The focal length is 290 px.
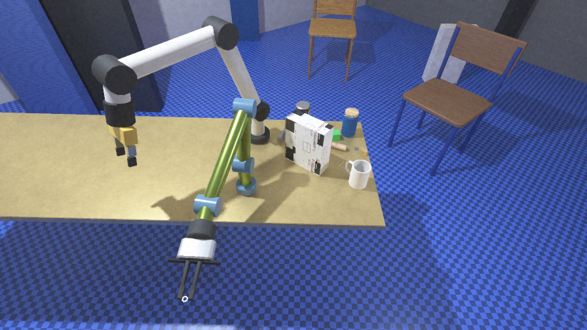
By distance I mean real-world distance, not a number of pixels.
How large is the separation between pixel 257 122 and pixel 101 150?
67.4cm

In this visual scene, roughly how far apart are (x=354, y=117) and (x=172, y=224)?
83.2cm

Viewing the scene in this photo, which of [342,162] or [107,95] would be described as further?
[342,162]

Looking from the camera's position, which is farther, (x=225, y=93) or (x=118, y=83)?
(x=225, y=93)

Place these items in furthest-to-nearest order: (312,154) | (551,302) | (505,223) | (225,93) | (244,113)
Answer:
(225,93) → (505,223) → (551,302) → (312,154) → (244,113)

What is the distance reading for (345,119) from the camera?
4.221 feet

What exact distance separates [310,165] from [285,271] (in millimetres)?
700

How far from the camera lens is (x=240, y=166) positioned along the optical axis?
1.002 metres

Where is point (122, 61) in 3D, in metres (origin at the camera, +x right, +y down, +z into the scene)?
(-0.449, -0.271, 0.774)

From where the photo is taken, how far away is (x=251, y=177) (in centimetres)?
107.5

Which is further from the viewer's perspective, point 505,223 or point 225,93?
point 225,93

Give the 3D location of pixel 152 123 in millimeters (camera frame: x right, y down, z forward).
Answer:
(-664, -197, 1391)

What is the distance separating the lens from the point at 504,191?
6.541 feet

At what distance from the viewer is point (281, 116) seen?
2549mm

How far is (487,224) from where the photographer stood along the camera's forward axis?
5.917 ft

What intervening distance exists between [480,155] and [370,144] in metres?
0.830

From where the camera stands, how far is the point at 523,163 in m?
2.193

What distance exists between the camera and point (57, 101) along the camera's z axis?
2180 mm

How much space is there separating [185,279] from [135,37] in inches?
80.39

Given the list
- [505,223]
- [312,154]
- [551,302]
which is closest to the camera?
[312,154]

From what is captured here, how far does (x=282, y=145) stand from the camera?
1.298 m

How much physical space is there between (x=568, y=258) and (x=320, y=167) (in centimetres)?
162.0

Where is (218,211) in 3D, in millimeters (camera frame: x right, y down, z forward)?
(-223, 137, 876)
